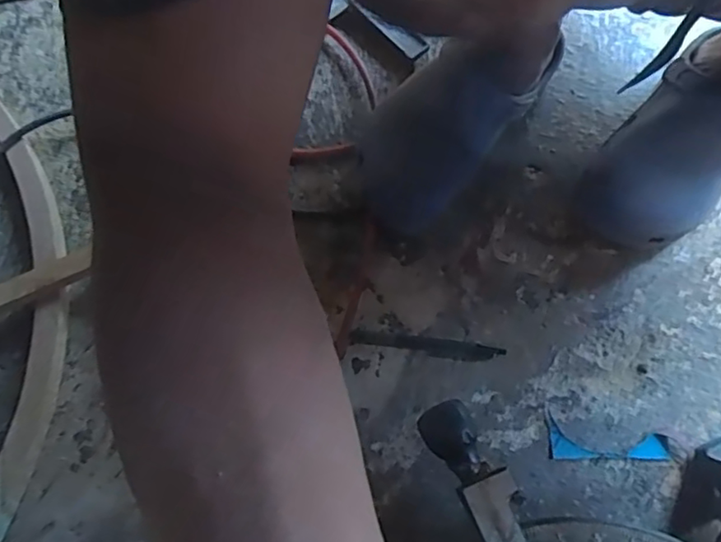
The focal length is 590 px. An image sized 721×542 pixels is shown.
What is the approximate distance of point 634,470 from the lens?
0.498 meters

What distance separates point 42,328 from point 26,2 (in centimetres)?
36.7

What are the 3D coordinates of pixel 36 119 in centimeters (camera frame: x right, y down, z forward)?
(-31.6, -14.7, 57.9)

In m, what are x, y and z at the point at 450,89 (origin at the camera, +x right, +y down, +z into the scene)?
(0.079, -0.159, 0.527)

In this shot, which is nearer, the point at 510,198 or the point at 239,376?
the point at 239,376

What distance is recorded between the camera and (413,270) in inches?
21.85

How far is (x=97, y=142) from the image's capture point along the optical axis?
0.220 m

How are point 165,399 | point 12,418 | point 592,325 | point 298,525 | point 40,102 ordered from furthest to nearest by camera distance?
point 40,102 → point 592,325 → point 12,418 → point 165,399 → point 298,525

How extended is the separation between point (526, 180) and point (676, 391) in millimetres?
234

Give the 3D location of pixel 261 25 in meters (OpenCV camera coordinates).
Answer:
(-0.032, -0.078, 0.190)

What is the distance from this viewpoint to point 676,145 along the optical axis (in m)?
0.512

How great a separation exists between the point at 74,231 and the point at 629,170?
503mm

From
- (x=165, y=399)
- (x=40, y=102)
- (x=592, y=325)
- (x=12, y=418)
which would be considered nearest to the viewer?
(x=165, y=399)

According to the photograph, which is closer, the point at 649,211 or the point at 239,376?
the point at 239,376

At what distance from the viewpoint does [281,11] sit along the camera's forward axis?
18.8 centimetres

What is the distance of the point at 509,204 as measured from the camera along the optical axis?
22.71 inches

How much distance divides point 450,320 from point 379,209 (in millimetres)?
120

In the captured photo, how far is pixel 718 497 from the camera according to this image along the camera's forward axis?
485mm

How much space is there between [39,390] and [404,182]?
0.364 meters

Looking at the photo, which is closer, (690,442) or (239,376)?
(239,376)

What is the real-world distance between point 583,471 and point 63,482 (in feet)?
1.422

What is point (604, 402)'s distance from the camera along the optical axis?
0.518 metres

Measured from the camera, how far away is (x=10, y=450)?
1.547 ft
